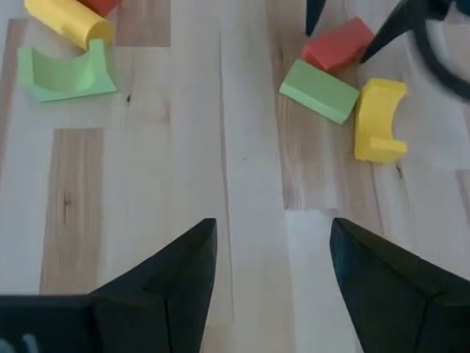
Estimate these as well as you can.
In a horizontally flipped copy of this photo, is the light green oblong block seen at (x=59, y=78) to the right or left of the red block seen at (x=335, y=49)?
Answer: right
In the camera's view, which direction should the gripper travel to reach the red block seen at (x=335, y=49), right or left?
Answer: right
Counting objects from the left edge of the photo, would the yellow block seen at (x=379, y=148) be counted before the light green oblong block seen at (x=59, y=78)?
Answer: no
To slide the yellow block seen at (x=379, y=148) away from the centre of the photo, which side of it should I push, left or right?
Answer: left
